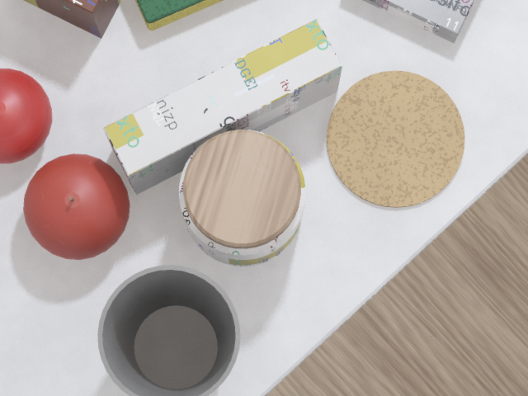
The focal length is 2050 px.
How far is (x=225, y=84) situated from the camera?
1322mm

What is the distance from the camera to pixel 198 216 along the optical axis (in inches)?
51.27

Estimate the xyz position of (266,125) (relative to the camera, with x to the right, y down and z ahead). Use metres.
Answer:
(0.002, -0.049, 1.397)

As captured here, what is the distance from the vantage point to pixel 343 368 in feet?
6.730

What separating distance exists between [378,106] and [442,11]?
0.078m

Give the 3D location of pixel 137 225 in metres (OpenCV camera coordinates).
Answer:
(-0.086, 0.019, 1.396)

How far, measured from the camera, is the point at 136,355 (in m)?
1.380

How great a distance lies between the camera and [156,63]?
1.412 metres

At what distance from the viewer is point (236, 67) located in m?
1.323

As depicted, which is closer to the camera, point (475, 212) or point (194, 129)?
point (194, 129)

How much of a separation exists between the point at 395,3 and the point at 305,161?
123 mm

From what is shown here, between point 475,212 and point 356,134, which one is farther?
point 475,212

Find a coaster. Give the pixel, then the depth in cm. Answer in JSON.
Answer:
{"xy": [395, 139], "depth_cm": 140.1}

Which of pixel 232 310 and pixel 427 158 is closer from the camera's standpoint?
pixel 232 310

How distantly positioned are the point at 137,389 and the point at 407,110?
27.7cm

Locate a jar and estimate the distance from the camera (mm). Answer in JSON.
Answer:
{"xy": [242, 197], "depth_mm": 1304}

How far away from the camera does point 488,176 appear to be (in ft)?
4.599

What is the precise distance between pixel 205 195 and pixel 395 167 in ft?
0.523

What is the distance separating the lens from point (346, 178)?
1397 mm
